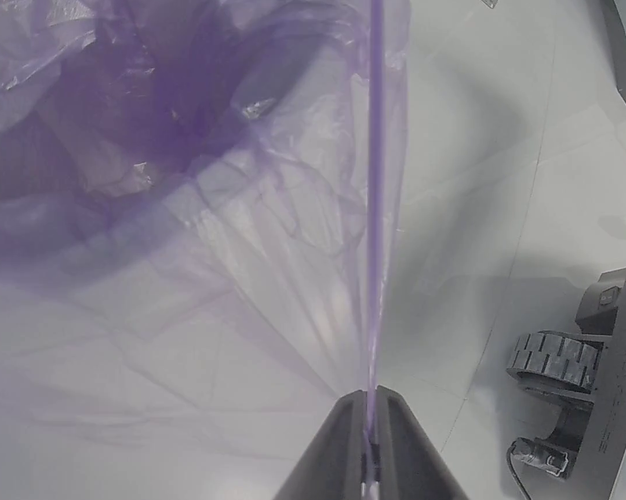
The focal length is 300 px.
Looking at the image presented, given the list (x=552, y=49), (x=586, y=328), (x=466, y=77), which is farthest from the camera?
(x=552, y=49)

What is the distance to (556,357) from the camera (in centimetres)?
27.3

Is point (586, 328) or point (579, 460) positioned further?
point (586, 328)

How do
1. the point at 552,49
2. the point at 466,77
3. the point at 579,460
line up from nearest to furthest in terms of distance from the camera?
the point at 579,460 < the point at 466,77 < the point at 552,49

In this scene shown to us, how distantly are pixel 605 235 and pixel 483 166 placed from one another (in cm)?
40.4

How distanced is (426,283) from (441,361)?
0.102 m

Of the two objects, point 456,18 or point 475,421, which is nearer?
point 475,421

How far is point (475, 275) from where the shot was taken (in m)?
0.367

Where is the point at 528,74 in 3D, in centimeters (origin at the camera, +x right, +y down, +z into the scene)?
(43.5, -36.9, 46.4)

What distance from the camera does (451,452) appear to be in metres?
0.325

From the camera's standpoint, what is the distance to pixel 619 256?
1.583 ft

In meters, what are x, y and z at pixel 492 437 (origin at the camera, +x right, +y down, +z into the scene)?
(0.249, 0.277, 0.343)

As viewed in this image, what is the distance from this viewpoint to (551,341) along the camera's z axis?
11.33 inches

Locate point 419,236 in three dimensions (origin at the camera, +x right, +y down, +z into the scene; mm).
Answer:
(130, -16, 353)

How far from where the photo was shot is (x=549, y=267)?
0.407 meters

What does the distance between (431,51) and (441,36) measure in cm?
5.5

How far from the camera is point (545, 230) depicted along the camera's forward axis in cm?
41.6

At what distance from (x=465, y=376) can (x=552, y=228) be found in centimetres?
30.9

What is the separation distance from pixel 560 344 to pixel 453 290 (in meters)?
0.152

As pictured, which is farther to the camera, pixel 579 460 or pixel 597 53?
pixel 597 53

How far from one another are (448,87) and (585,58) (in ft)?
2.345

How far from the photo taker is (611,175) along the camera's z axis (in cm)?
51.1

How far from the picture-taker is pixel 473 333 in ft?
1.165
